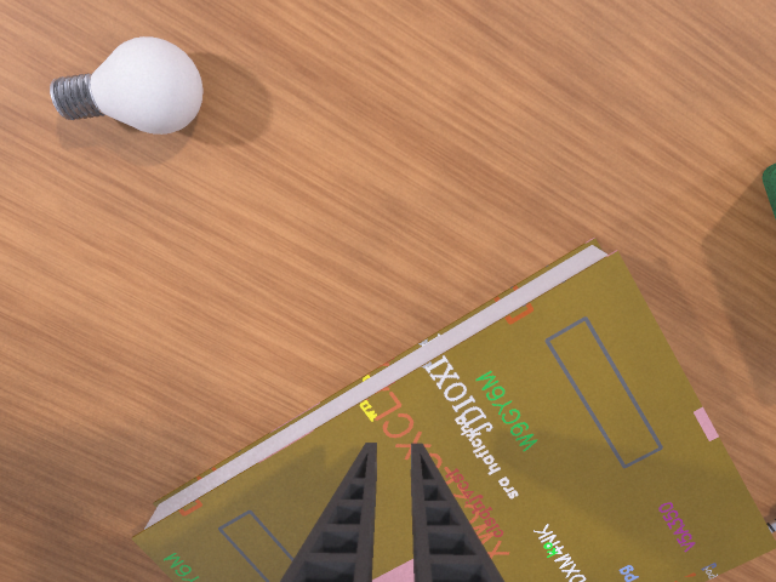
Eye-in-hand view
[INFO] forward distance from the gripper tips along the approach axis to the surface at (760, 352): 5.6cm
[INFO] the bulb near (135, 87) left/right of gripper: Left
[INFO] the book near (514, 441) lateral offset from the jaws: Right by 4.0cm
[INFO] forward distance from the gripper tips along the approach axis to the bulb near (135, 87): 2.6cm
[INFO] the surface at (423, 344) distance (gripper tips): 5.5cm
[INFO] Vertical direction from the gripper's centerline to the bulb near (135, 87) in wrist view: Up
[INFO] planar fingertip move to the surface at (210, 560): Left by 6.7cm, down by 6.7cm
[INFO] shift to point the fingers at the surface at (760, 352): Right by 13.1cm, up by 0.8cm
